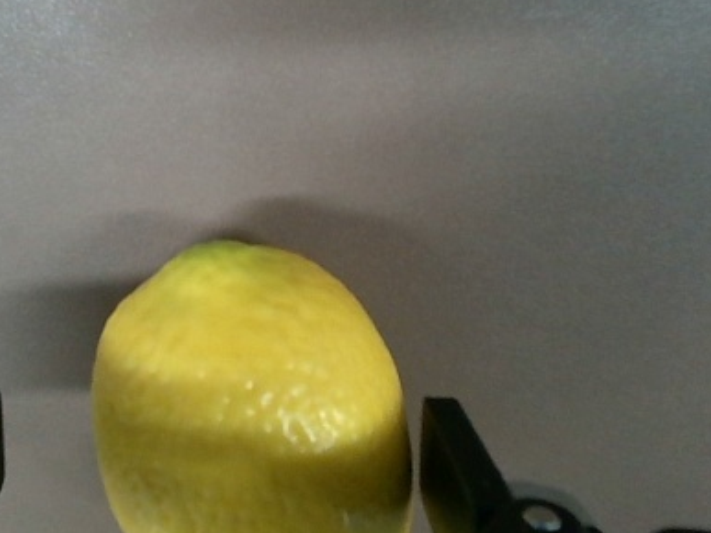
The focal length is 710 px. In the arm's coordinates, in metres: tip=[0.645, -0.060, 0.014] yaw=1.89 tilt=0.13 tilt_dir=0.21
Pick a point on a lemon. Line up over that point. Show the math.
Lemon: at (252, 419)
Where the gripper would land: (212, 431)
Offset right in the picture ≈ 0.010 m
Offset up in the picture ≈ 0.024 m
Picture right, in the arm's axes = (cos(yaw), sin(yaw)) = (cos(1.89), sin(1.89)) = (-0.314, 0.949)
Picture up, in the arm's axes = (-sin(yaw), cos(yaw)) = (-0.949, -0.314)
Move = offset right × picture right + offset up × picture up = 0.010 × (-0.314, 0.949) + 0.024 × (-0.949, -0.314) = (-0.026, 0.002) m
Target = tip + move = (0.645, -0.060) + (-0.026, 0.002) = (0.619, -0.058) m
Length of the move = √((-0.026)² + 0.002²) = 0.026 m
Already lined up (within 0.02 m)? 0.026 ≥ 0.02, so no
